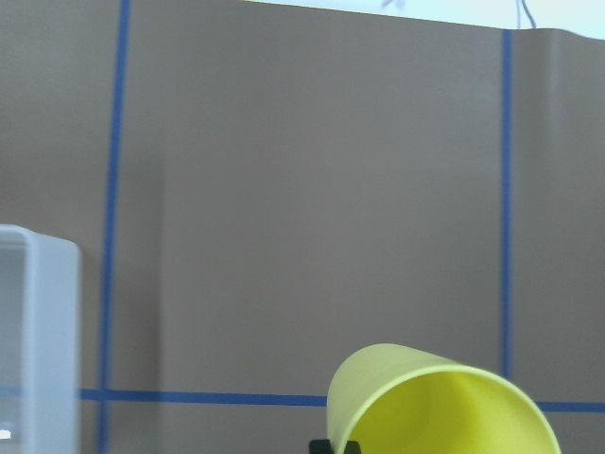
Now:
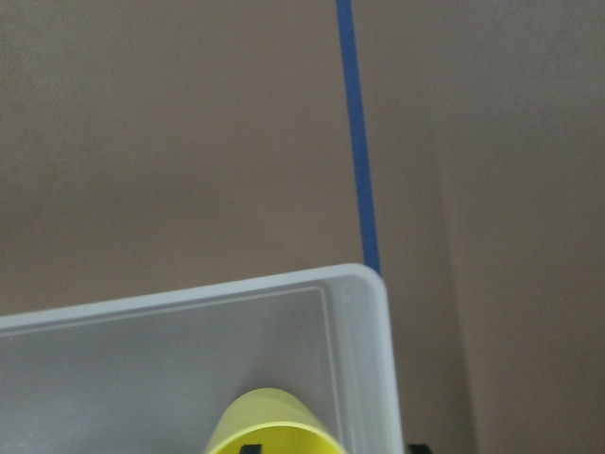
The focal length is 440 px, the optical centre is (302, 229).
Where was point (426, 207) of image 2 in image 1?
[132, 204]
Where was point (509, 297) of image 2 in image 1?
[175, 272]
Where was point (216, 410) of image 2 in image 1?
out of view
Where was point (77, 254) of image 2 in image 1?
out of view
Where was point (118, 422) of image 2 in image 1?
out of view
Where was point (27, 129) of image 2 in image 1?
out of view
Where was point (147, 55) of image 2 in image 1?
out of view
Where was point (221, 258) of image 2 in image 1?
out of view
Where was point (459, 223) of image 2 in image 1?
[152, 218]
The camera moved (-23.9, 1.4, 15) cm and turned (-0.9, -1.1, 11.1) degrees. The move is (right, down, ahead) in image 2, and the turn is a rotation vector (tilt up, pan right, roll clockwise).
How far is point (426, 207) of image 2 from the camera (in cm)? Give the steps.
Match in image 1: (132, 204)
Lens distortion: small
Corrected for the turn = (132, 204) rotated by (0.9, 1.1, -11.1) degrees = (139, 229)
Disparity in x = 139 - 426 = -287 px
Pixels from centre = 139 - 302 = -163 px
Depth = (focal length × move right - pixels from centre × move ahead) / disparity = (440 × (-23.9) - (-163) × 15) / (-287) = (-10516 - (-2445)) / (-287) = -8071 / (-287) = 28.1 cm
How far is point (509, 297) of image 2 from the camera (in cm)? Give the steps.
Match in image 1: (175, 272)
Lens distortion: small
Corrected for the turn = (175, 272) rotated by (0.9, 1.1, -11.1) degrees = (194, 288)
Disparity in x = 194 - 509 = -315 px
Pixels from centre = 194 - 302 = -108 px
Depth = (focal length × move right - pixels from centre × move ahead) / disparity = (440 × (-23.9) - (-108) × 15) / (-315) = (-10516 - (-1620)) / (-315) = -8896 / (-315) = 28.2 cm
